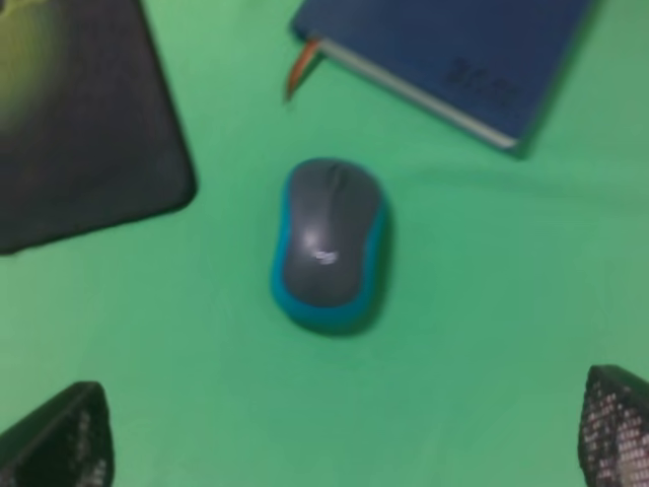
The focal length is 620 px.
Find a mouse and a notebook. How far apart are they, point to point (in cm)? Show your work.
Mouse: pixel (335, 207), depth ≈ 33.2 cm
Notebook: pixel (479, 61), depth ≈ 38.5 cm
Gap in the image plane ≈ 12.9 cm
Depth gap = 38.5 − 33.2 = 5.3 cm
Distance = √(gap in the image plane² + depth gap²) = √(12.9² + 5.3²) = 13.9 cm
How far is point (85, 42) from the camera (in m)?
0.384
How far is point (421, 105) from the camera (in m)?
0.387
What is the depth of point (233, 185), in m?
0.369
